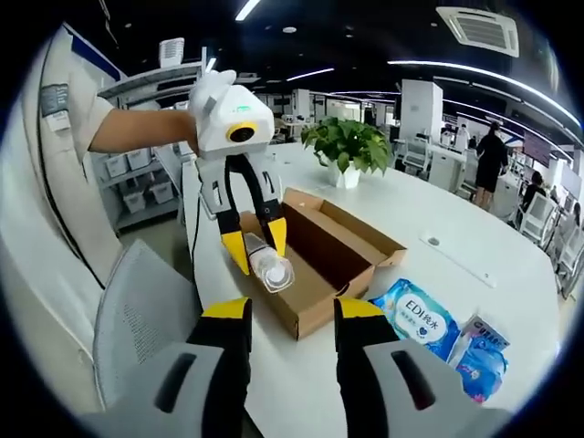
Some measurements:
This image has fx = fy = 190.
Query: what is distance of the bottle located at [272, 271] to the camera
(a) 64.4 centimetres
(b) 31.9 centimetres
(c) 7.8 centimetres
(d) 15.8 centimetres
Result: d
Query: Quick one: depth of point [332, 135]?
(a) 8.5 centimetres
(b) 63.3 centimetres
(c) 16.6 centimetres
(d) 32.5 centimetres
Result: b
Query: Can you tell how far the potted plant located at [351, 145] is from the camera?
(a) 66.6 centimetres
(b) 35.5 centimetres
Result: a
